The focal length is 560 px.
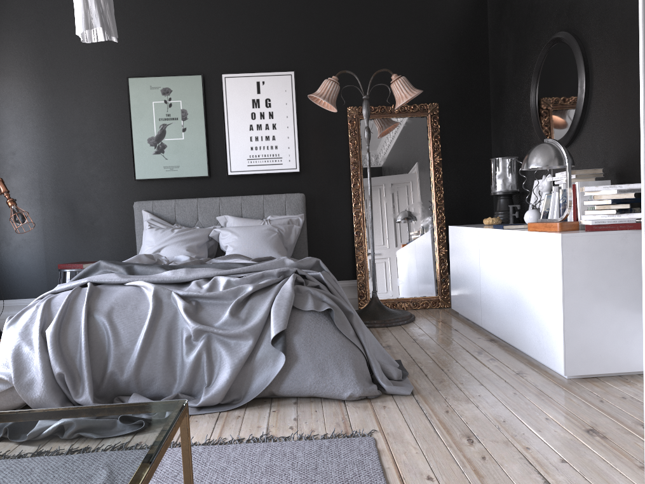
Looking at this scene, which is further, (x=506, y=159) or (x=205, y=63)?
(x=205, y=63)

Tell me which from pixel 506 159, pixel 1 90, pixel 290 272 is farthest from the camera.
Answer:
pixel 1 90

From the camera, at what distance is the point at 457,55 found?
6.11 meters

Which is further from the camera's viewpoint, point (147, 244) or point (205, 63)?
point (205, 63)

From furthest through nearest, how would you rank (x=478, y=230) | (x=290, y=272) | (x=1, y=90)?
(x=1, y=90), (x=478, y=230), (x=290, y=272)

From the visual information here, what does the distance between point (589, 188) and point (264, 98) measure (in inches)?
143

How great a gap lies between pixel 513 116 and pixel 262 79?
8.50 feet

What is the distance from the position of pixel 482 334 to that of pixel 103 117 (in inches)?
173

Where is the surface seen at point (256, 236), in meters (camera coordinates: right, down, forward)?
(-0.63, -0.05, 5.38)

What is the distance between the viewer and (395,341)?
460cm

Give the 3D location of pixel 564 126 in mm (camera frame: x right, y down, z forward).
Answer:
(1907, -910, 4454)

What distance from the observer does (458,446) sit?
8.23 ft

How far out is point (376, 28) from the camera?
6.05 meters

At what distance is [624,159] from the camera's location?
12.2 feet

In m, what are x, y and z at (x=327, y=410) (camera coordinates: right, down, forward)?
(0.03, 0.92, 3.05)

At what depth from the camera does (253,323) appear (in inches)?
129

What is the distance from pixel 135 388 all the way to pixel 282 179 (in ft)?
10.8

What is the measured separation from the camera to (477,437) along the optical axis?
2598 mm

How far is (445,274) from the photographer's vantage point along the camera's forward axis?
603 cm

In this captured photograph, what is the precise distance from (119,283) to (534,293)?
2.71 m

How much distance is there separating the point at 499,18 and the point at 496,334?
3.33 m

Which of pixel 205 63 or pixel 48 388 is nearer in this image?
pixel 48 388

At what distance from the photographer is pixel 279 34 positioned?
6008 millimetres
